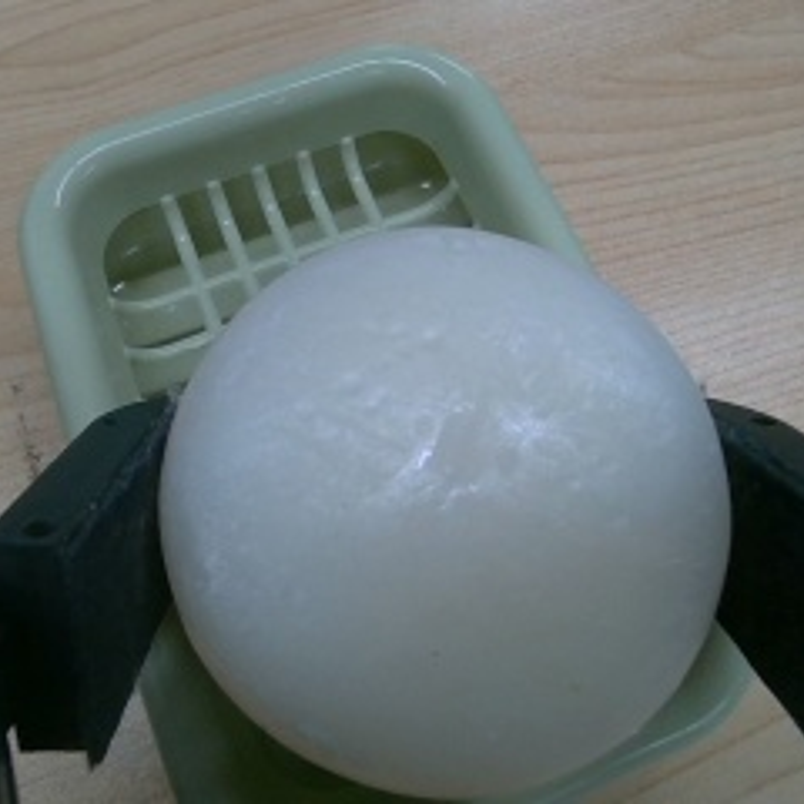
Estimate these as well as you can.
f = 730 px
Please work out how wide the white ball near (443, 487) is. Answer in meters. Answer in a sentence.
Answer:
For the white ball near (443, 487), the width is 0.059 m.
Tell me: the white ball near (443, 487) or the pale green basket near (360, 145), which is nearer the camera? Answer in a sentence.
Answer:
Of the white ball near (443, 487) and the pale green basket near (360, 145), the shallower in depth is the white ball.
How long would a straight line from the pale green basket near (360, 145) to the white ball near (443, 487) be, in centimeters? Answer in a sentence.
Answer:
The distance from the pale green basket near (360, 145) to the white ball near (443, 487) is 8.8 cm.
